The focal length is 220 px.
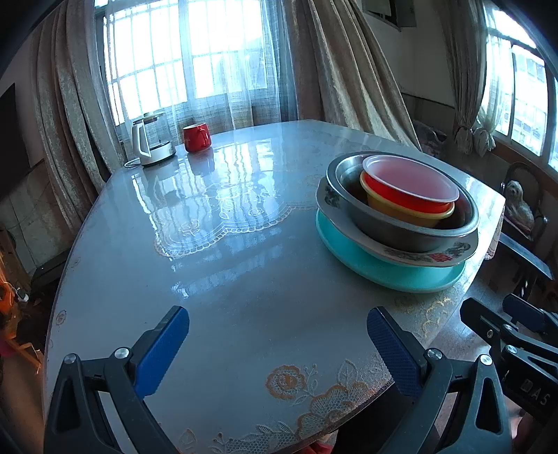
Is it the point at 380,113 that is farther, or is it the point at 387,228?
the point at 380,113

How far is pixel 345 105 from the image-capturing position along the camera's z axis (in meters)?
0.950

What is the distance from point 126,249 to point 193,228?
4.34 inches

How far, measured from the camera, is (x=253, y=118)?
1098mm

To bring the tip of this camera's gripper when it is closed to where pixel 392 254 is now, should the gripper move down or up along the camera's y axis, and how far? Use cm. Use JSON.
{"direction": "up", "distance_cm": 2.6}

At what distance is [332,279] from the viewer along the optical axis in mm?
196

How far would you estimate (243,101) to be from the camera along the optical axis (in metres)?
0.997

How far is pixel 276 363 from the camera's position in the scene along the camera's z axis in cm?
13.9

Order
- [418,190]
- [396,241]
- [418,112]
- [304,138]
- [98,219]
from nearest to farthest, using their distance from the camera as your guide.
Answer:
[396,241] < [418,190] < [98,219] < [304,138] < [418,112]

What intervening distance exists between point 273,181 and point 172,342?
0.329 m

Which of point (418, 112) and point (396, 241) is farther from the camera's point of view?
point (418, 112)

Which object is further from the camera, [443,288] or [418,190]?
[418,190]

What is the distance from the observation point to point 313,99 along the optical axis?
3.351 feet

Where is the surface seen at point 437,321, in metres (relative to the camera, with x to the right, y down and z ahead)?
(0.146, 0.072, 0.145)

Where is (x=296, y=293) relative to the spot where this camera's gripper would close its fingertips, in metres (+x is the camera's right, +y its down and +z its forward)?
(0.018, 0.010, 0.056)

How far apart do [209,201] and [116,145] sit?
91.6cm

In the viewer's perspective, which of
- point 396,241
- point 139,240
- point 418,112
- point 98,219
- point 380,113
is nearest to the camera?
point 396,241

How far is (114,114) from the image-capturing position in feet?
2.310

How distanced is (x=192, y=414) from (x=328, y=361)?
0.350 feet

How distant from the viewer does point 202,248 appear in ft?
0.799

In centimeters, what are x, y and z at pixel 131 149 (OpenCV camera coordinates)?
(-74.2, -47.5, 82.8)

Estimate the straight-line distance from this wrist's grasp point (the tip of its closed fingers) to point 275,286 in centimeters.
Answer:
6.4

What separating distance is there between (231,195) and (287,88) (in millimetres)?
1082

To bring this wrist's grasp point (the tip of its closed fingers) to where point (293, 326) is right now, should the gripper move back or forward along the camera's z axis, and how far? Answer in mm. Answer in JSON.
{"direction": "forward", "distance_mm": 32}

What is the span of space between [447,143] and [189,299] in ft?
7.899

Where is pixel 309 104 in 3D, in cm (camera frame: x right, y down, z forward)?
(18.7, -79.9, 103.8)

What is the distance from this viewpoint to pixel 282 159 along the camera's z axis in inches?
18.56
